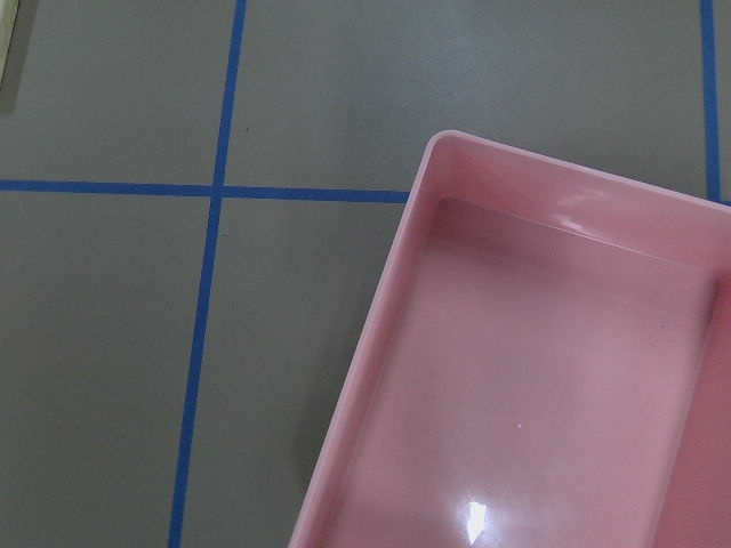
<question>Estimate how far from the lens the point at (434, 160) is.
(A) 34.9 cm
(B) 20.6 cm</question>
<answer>A</answer>
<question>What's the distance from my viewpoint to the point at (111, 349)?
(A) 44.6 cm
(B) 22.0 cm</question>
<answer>A</answer>
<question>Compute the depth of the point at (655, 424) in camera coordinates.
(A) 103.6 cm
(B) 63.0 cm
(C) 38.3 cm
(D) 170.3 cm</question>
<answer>C</answer>
